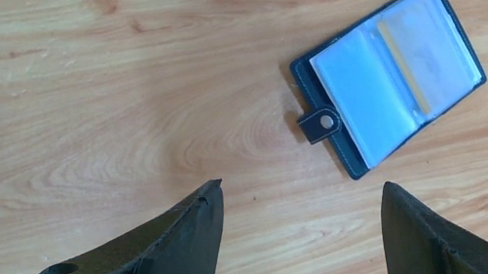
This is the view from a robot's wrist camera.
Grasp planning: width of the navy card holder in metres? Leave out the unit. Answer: 0.099
